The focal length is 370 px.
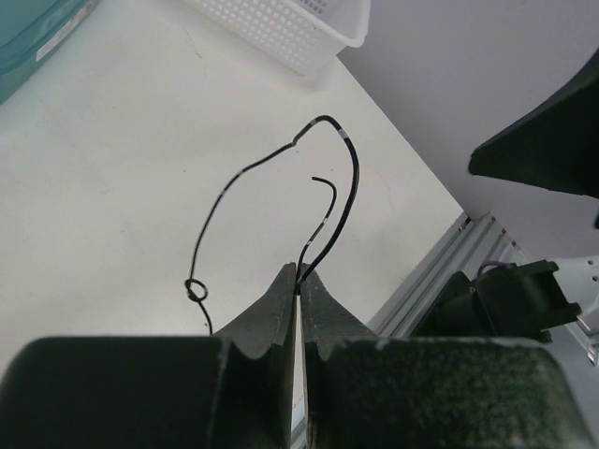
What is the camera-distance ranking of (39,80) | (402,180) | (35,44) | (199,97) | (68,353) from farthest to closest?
(402,180) → (199,97) → (39,80) → (35,44) → (68,353)

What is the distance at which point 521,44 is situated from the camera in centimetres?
56.3

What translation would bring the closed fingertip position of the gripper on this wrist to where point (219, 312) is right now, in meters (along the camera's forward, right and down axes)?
(0.194, -0.075, 0.060)

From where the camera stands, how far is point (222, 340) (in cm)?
3.5

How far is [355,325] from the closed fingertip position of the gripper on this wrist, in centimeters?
6.5

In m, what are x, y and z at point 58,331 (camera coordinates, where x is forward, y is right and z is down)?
(0.273, -0.183, 0.076)

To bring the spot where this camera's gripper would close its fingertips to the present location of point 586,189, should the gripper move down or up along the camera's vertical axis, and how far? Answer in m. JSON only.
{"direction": "up", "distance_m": 0.039}

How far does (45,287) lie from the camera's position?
0.28 metres

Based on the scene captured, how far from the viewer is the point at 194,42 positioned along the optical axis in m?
0.50

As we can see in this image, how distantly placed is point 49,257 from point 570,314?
0.47 meters

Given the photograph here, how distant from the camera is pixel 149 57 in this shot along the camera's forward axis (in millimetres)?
448

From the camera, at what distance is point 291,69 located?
1.927 feet

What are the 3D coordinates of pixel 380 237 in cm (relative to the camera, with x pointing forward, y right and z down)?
(50.9, 10.9, 0.9)

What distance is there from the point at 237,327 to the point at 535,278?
1.277ft

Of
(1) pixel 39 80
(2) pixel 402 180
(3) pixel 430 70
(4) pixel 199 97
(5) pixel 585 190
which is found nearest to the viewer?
(5) pixel 585 190

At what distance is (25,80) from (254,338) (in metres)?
0.40

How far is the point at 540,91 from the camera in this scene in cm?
57.2

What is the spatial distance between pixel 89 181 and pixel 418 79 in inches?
23.09

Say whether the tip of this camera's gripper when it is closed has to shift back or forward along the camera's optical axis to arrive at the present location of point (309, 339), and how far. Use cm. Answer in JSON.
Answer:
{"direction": "back", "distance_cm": 7.3}

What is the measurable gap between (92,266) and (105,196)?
70 mm

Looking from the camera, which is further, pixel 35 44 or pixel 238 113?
pixel 238 113

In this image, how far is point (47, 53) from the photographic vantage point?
34.2cm

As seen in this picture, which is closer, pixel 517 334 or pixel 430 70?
pixel 517 334

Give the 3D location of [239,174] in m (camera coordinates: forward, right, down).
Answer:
(0.432, -0.074, -0.066)

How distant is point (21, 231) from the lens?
0.29m

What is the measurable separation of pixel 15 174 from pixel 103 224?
0.262 feet

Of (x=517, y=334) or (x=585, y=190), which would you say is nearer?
(x=585, y=190)
